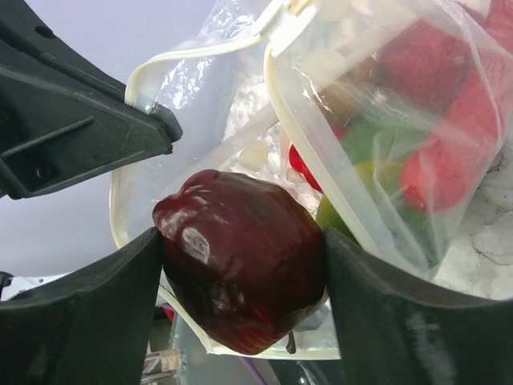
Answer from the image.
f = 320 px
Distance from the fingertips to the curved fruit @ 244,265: 3.4 cm.
